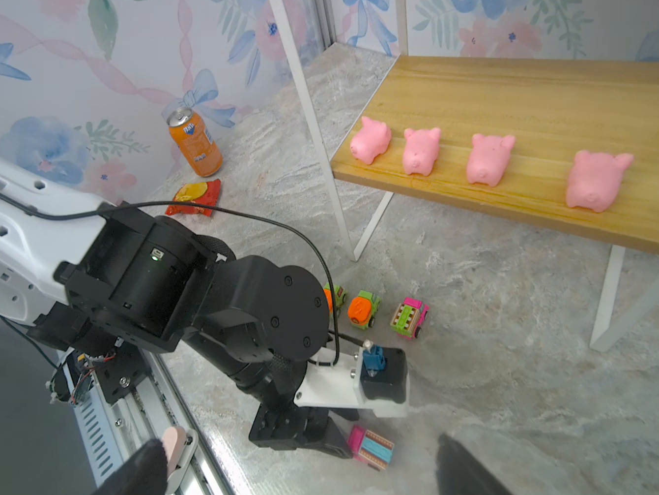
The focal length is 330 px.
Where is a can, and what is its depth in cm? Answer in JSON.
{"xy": [187, 126], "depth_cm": 59.4}
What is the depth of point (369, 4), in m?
0.713
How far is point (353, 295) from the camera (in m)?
0.455
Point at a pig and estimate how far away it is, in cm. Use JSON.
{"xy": [597, 173], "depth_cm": 23.4}
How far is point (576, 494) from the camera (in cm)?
29.3
